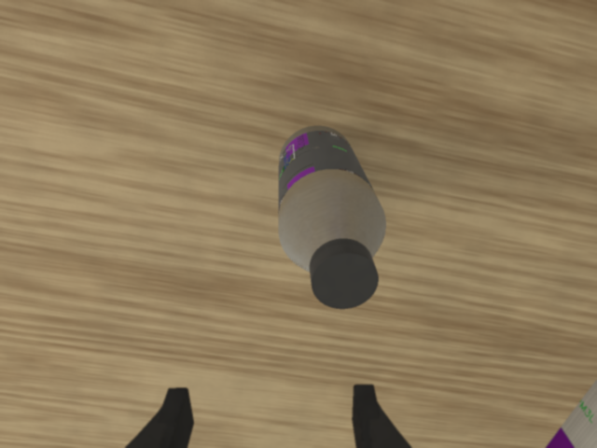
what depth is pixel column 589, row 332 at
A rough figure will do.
approx. 42 cm
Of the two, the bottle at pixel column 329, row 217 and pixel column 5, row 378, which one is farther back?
pixel column 5, row 378
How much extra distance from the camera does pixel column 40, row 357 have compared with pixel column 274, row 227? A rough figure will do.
approx. 6 cm
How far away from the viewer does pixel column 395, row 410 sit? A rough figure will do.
approx. 46 cm
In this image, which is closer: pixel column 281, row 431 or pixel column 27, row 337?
pixel column 27, row 337
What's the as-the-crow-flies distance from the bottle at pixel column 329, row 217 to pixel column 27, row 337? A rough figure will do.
approx. 35 cm
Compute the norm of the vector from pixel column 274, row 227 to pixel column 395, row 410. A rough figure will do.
approx. 26 cm
